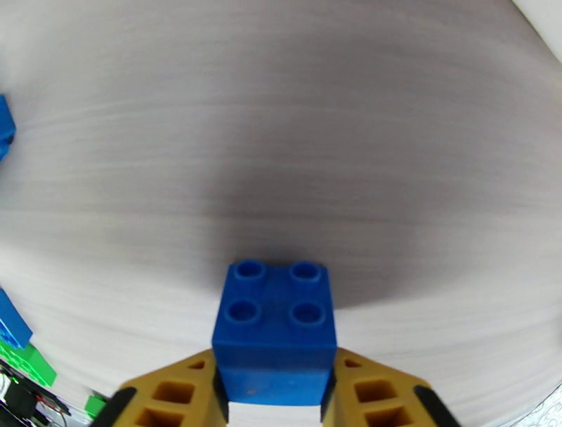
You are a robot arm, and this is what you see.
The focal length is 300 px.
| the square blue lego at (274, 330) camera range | 7.0 cm |
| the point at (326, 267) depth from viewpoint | 8.9 cm |
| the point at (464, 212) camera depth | 7.8 cm |
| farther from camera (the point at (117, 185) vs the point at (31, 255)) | the point at (31, 255) |
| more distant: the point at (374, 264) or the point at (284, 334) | the point at (374, 264) |
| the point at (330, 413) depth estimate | 6.5 cm |
